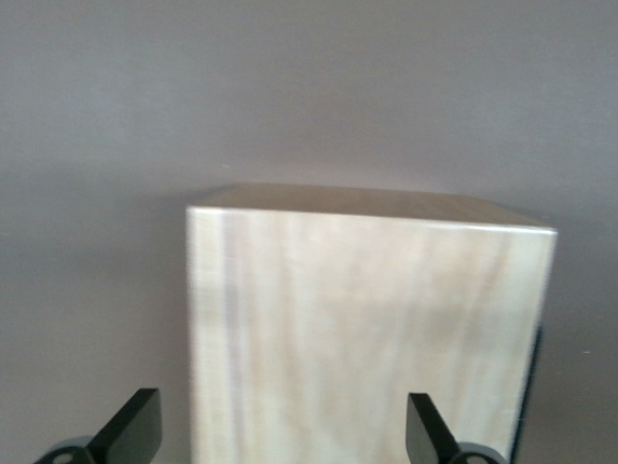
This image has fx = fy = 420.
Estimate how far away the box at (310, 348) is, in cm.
31.8
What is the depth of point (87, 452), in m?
0.108
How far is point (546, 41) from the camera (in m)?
0.453
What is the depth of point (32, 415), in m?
0.587
